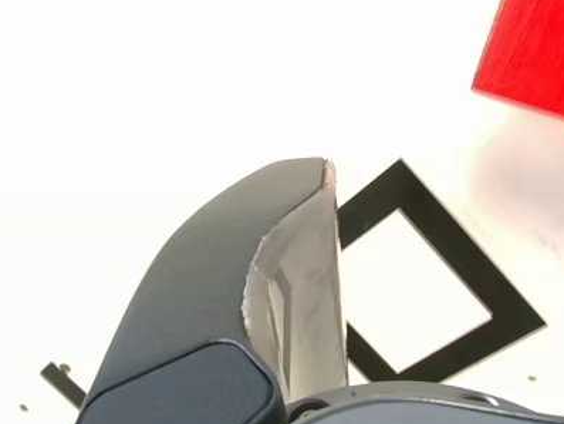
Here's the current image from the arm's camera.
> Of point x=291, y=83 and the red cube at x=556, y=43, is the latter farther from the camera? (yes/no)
No.
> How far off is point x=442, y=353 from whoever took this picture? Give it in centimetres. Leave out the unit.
27.5
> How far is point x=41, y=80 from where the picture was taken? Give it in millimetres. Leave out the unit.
291
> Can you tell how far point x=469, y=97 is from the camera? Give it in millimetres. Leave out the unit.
223
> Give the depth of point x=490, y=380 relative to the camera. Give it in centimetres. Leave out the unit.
27.2
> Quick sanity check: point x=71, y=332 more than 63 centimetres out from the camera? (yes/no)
No.
